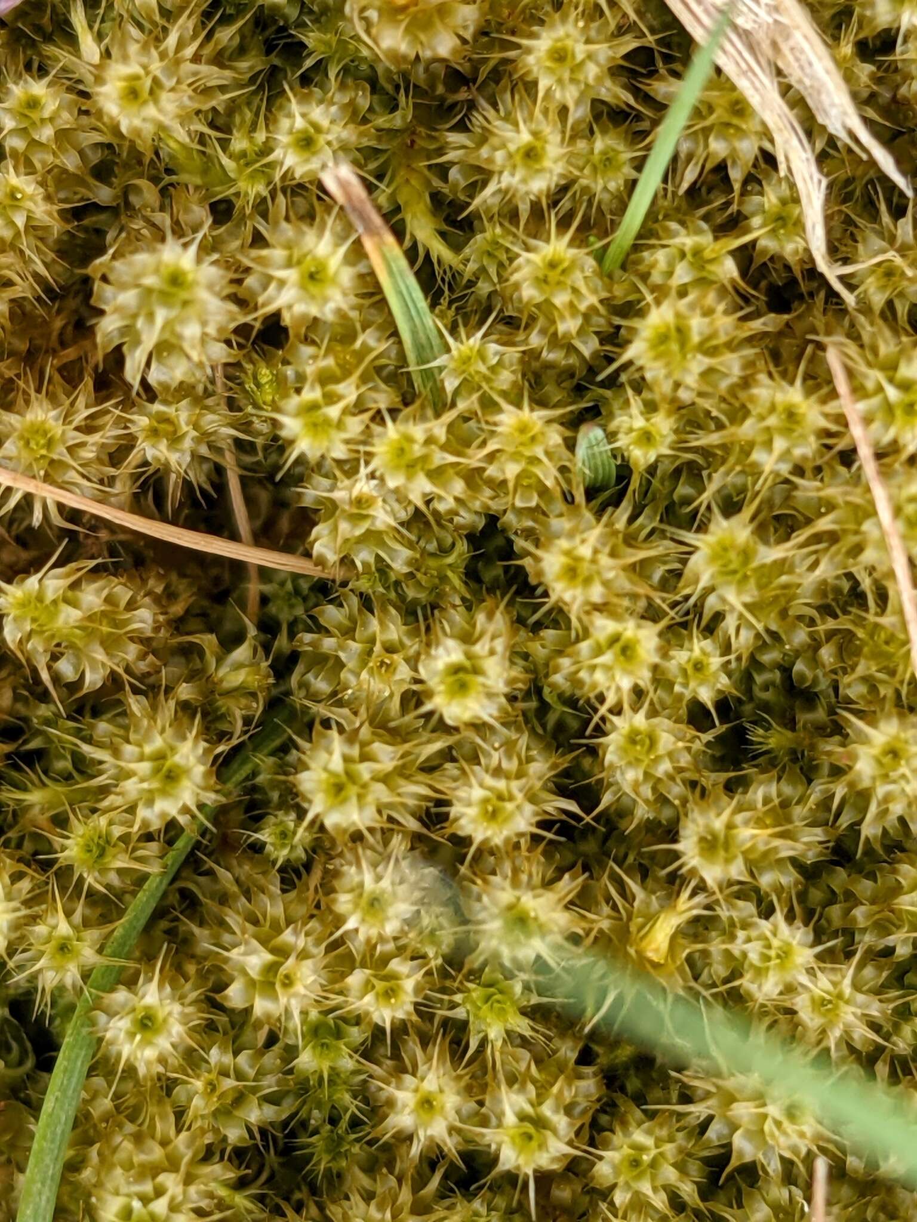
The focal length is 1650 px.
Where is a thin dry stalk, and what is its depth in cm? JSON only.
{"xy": [239, 510], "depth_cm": 12.1}
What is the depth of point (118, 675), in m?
0.119
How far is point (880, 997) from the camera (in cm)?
11.4
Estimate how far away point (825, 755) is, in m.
0.115
